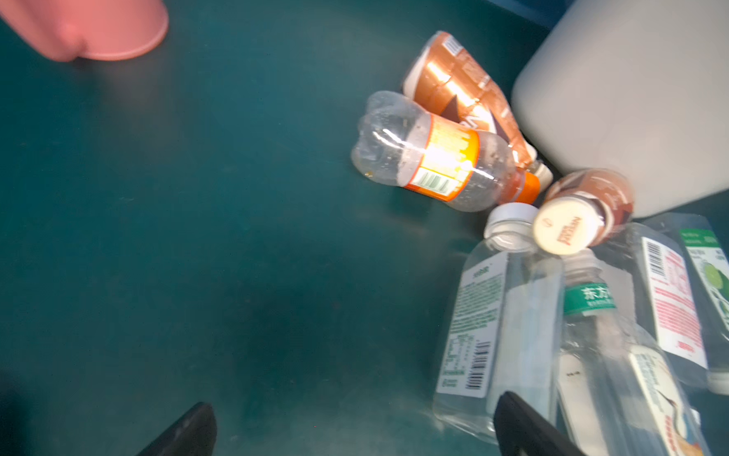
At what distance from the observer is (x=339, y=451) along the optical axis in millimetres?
163

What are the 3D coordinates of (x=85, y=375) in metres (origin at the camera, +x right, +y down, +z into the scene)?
(-0.156, 0.076, 0.140)

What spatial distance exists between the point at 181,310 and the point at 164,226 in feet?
0.182

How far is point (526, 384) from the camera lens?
0.480 ft

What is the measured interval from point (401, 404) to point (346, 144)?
20.0cm

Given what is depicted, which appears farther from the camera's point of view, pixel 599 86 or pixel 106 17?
pixel 599 86

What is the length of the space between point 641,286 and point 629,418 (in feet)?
0.350

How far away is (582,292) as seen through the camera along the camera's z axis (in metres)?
0.215

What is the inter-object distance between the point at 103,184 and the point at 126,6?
0.122 meters

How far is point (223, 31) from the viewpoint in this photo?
0.260 m

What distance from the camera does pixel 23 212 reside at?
0.529 feet

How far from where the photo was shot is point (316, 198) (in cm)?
22.4

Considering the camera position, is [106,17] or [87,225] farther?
[106,17]

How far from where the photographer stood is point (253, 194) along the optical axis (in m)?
0.209

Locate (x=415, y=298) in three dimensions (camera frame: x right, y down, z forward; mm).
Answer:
(40, 53, 217)

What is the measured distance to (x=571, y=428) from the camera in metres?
0.204

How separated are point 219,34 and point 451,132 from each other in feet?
0.742

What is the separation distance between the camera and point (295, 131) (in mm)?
242

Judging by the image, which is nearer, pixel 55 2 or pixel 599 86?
pixel 55 2

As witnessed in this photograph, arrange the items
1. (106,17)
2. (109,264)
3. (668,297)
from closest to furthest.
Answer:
(109,264) → (106,17) → (668,297)

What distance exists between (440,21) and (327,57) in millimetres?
178

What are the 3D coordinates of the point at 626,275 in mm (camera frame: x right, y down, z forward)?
(223, 38, 244)

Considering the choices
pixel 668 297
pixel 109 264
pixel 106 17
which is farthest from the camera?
pixel 668 297
